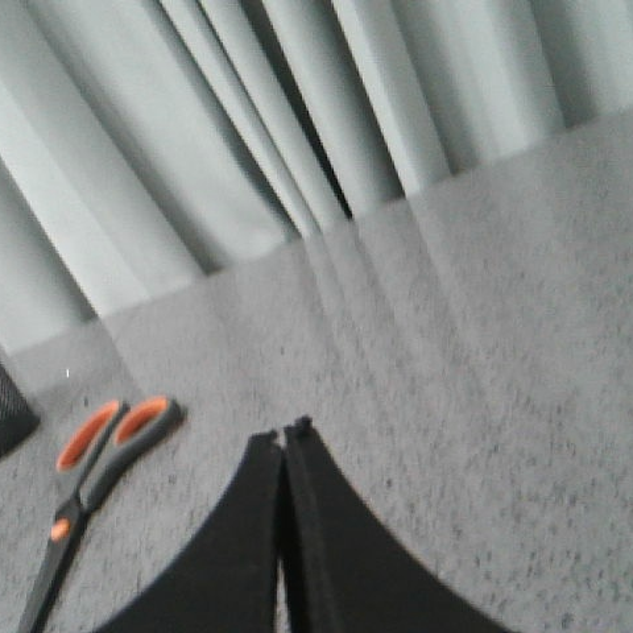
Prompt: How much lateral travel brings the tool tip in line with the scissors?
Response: 0.101 metres to the left

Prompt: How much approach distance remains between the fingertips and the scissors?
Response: 0.244 metres

